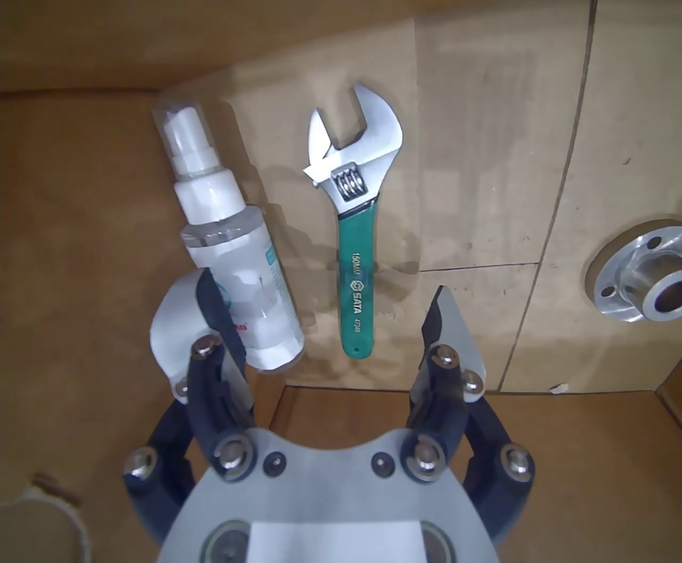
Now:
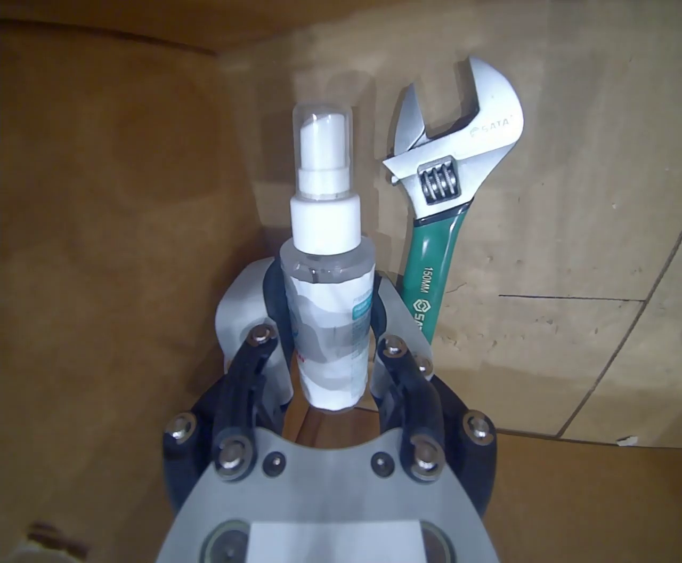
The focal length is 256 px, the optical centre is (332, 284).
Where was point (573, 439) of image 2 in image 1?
[511, 391]
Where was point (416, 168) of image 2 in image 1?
[329, 173]
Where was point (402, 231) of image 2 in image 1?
[332, 226]
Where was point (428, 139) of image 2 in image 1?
[335, 150]
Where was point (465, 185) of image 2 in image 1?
[370, 184]
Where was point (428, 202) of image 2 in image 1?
[345, 200]
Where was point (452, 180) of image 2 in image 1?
[358, 181]
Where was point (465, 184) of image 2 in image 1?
[370, 183]
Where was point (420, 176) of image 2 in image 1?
[334, 179]
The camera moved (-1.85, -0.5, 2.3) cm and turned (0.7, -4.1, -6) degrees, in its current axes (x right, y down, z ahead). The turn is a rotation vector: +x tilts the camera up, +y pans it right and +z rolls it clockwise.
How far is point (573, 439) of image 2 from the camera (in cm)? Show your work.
Match in image 1: (511, 391)
Lens distortion: too large to triangulate
Estimated depth ≈ 15.9 cm
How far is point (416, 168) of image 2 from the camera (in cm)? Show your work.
Match in image 1: (329, 173)
Lens distortion: small
With the camera's turn undone = (329, 173) rotated by (-0.7, 4.1, 6) degrees = (359, 178)
Parallax in x = 359 − 416 = -57 px
Pixels from centre = 359 − 332 = 27 px
Depth = (focal length × move right − pixels from centre × move ahead) / parallax = (256 × (-1.85) − 27 × 2.3) / (-57) = (-473.6 − 62.1) / (-57) = -535.7 / (-57) = 9.4 cm
